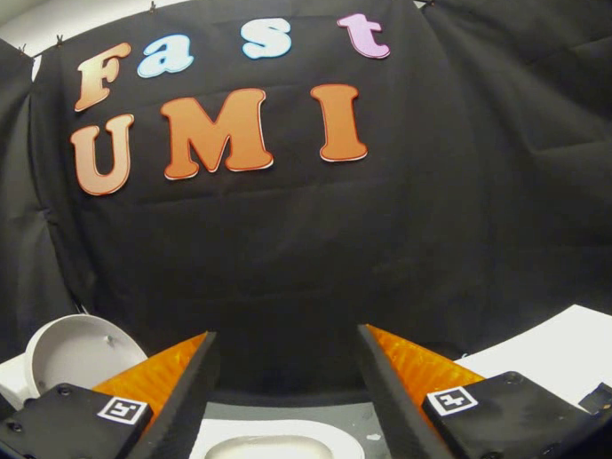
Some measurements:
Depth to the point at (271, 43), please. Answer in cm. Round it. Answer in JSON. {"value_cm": 93}
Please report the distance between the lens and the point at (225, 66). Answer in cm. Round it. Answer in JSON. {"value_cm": 92}
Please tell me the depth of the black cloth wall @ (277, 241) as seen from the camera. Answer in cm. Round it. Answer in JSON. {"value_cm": 100}
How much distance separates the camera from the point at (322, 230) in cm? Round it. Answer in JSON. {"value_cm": 101}
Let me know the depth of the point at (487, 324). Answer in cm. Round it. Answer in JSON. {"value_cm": 102}
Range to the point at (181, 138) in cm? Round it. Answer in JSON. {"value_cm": 93}
